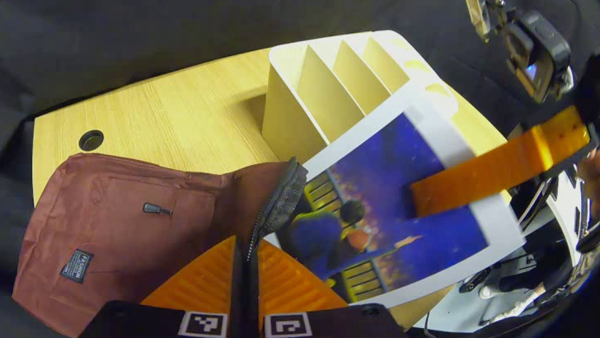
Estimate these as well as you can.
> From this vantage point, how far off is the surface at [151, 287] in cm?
24.2 cm
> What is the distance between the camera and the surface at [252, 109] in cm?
54.8 cm
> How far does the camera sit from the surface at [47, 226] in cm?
21.5 cm
